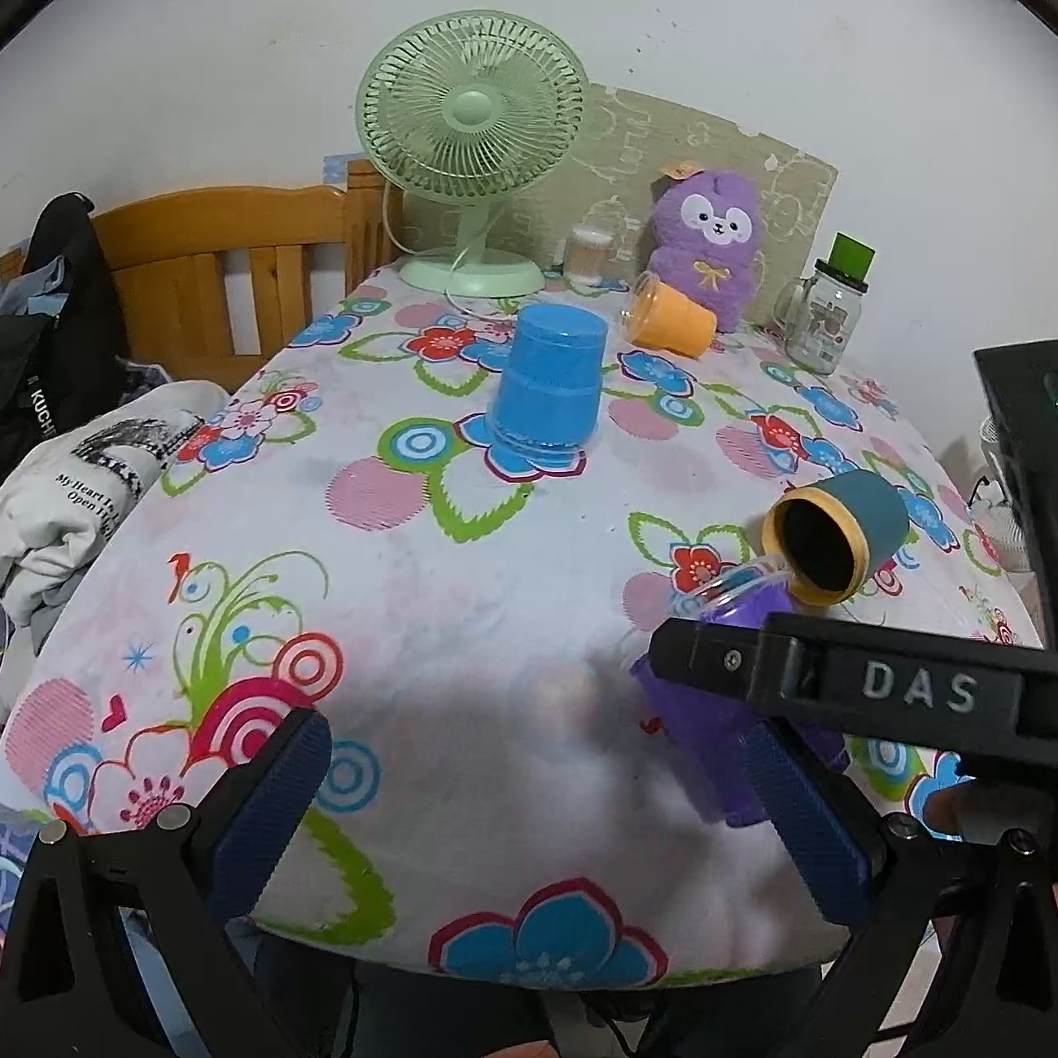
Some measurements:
Check whether the width of the blue cup seen at (550, 391) is under 3 cm. Write 1 for yes and 0 for no.
0
closer one? the green lid seen at (853, 259) / the blue cup seen at (550, 391)
Of the green lid seen at (853, 259) and the blue cup seen at (550, 391), the lower depth value goes to the blue cup.
Let me know the depth of the purple plush toy seen at (708, 225). No need to be exact.
The distance from the camera to the purple plush toy seen at (708, 225) is 47 cm.
